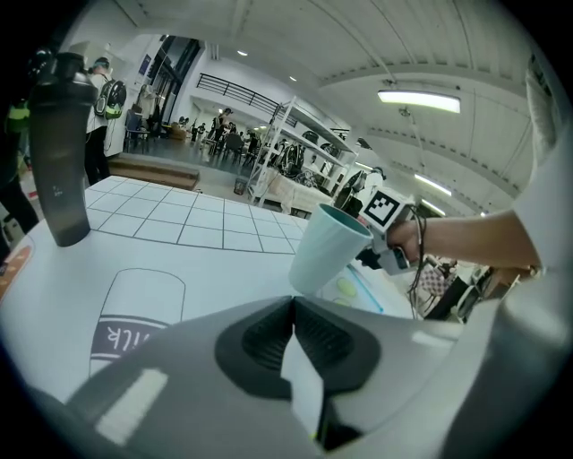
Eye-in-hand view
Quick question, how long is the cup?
0.131 meters
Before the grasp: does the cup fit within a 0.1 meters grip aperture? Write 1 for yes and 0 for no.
1
